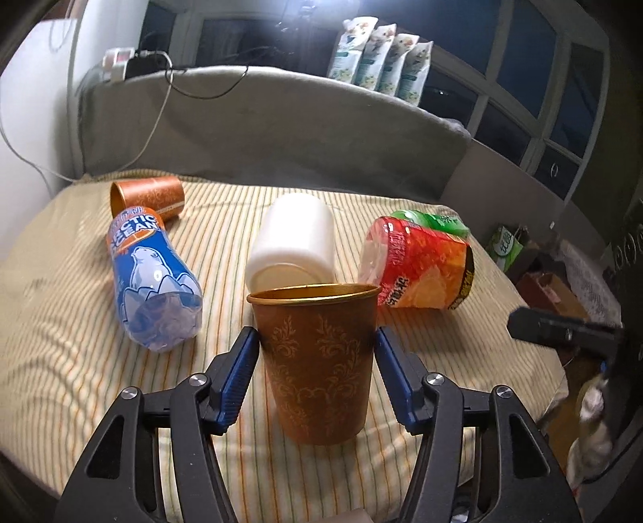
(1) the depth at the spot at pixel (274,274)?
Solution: about 17 centimetres
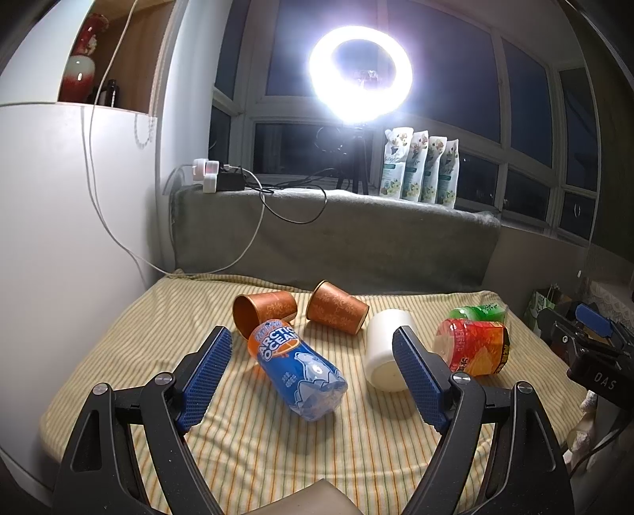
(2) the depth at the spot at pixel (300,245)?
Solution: about 53 centimetres
